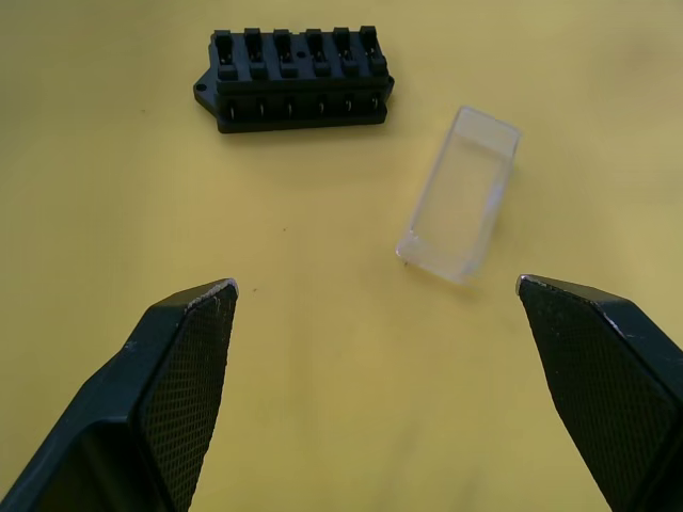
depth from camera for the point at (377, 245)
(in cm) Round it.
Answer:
It's 20 centimeters away.
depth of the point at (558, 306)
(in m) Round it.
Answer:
0.09 meters from the camera.
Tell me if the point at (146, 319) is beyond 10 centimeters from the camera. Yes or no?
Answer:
No
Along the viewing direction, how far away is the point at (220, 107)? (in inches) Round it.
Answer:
I'd say 8 inches.
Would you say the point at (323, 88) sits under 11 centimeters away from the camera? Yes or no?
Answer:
No
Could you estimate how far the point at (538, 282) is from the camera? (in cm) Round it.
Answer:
10 centimeters or so.
